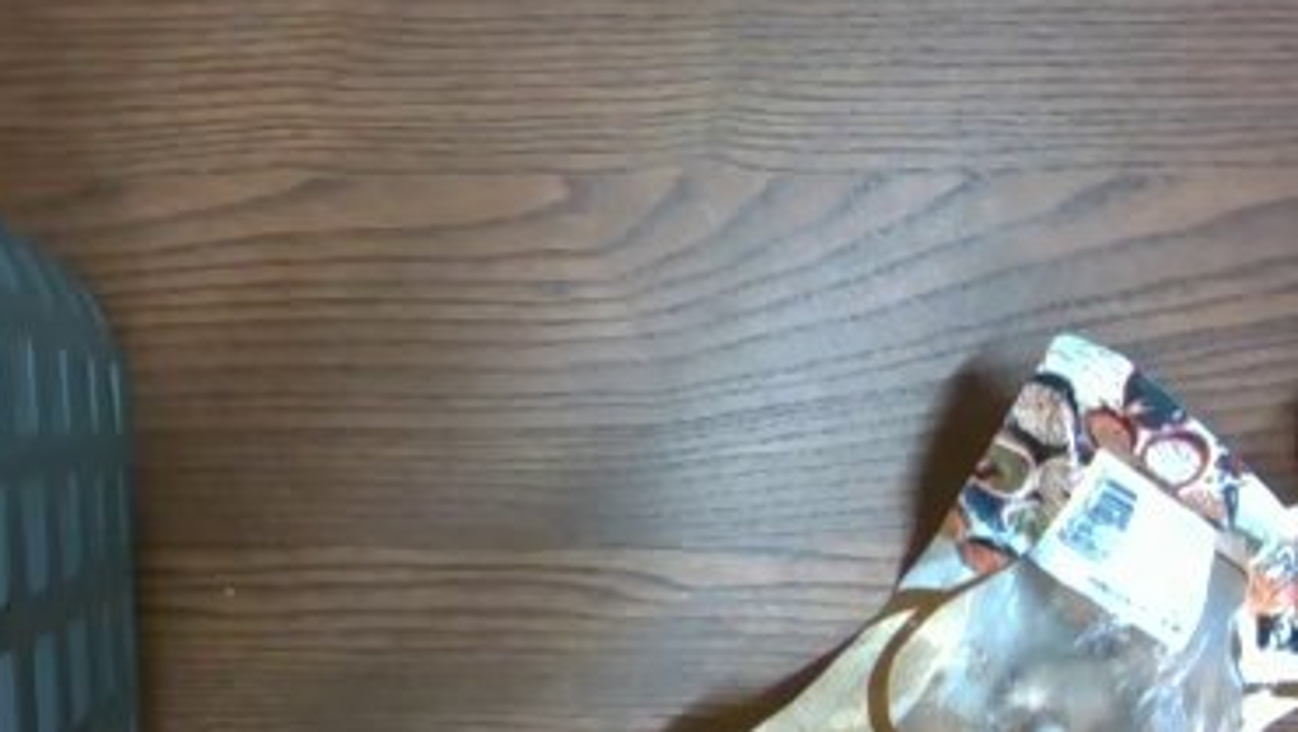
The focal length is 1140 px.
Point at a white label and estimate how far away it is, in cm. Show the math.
Position in the image: (1124, 548)
Edge pixels: (1067, 506), (1206, 599)
Size in the image = √((1206 − 1067)² + (599 − 506)²) = 167 px
Physical size ≈ 4.9 cm
Depth = focal length × physical size / size in the image = 1140 × 4.9 / 167 = 33.4 cm
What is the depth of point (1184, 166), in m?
0.362
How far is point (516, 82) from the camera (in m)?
0.370
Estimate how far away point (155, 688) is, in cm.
38.5
